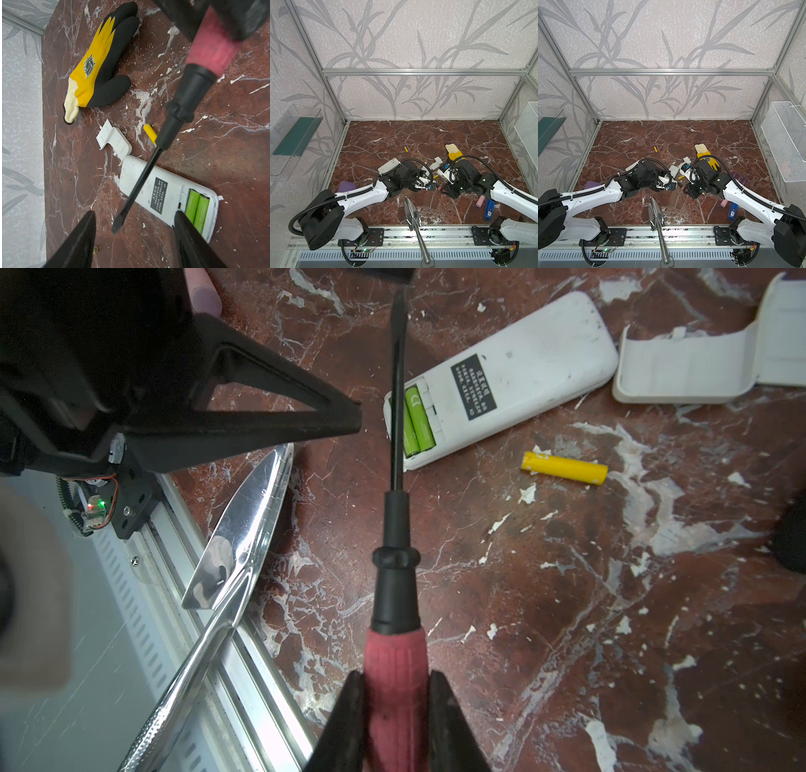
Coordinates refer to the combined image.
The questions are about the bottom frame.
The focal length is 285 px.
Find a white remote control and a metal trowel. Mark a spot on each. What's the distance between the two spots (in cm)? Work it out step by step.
White remote control: pixel (515, 378), depth ≈ 16.8 cm
Metal trowel: pixel (244, 538), depth ≈ 24.1 cm
Offset across the image ≈ 21.8 cm
Depth offset = 24.1 - 16.8 = 7.3 cm
Distance = √(offset across the image² + depth offset²) = √(21.8² + 7.3²) = 23.0 cm
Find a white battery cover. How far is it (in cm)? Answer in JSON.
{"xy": [698, 368], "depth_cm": 15.0}
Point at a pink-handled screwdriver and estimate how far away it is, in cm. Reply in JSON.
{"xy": [394, 661], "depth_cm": 8.5}
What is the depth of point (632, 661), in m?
0.150
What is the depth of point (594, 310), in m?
0.158
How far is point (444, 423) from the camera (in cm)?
18.1
